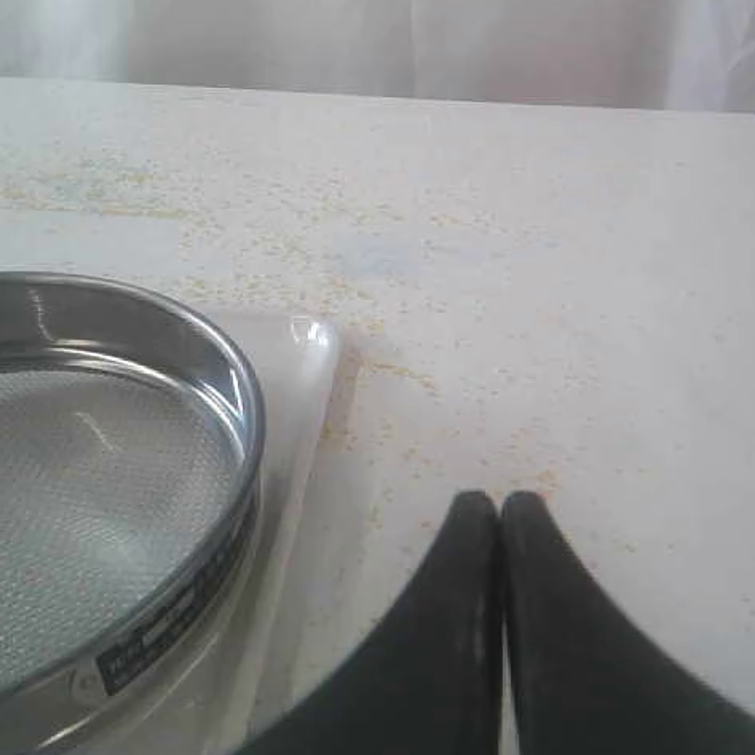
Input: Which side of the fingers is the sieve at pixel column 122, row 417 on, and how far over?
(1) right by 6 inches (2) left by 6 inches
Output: (2) left by 6 inches
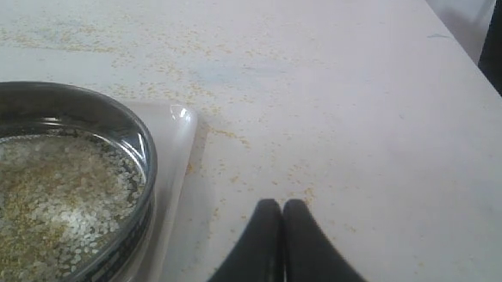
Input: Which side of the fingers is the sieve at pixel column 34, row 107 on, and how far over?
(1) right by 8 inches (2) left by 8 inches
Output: (2) left by 8 inches
